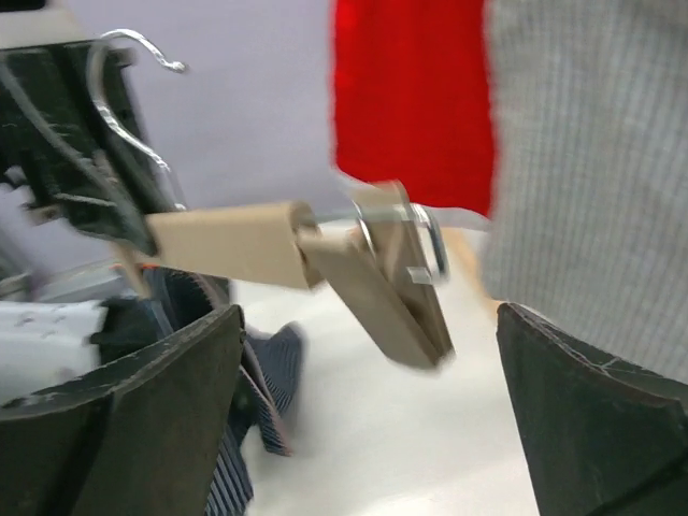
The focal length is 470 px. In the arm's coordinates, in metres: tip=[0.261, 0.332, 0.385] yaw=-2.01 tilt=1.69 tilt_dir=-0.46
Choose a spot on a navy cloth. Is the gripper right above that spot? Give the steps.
Navy cloth: at (183, 306)
Spot straight below the gripper: (368, 311)
Gap right in the image ≈ -0.152 m
Gap up in the image ≈ 0.122 m
Image right, in the arm's axes = (cos(yaw), sin(yaw)) = (cos(-2.01), sin(-2.01)) = (-0.425, -0.905)
Image up, in the arm's axes = (-sin(yaw), cos(yaw)) = (0.905, -0.425)
Move = gap right * image right + gap up * image up = -0.152 * (-0.425, -0.905) + 0.122 * (0.905, -0.425) = (0.175, 0.086) m
Goal = tip + move = (0.261, 0.332) + (0.175, 0.086) = (0.436, 0.418) m
Length of the move = sqrt(0.175^2 + 0.086^2) = 0.195 m
Lined up (within 0.02 m)? 0.195 >= 0.02, so no
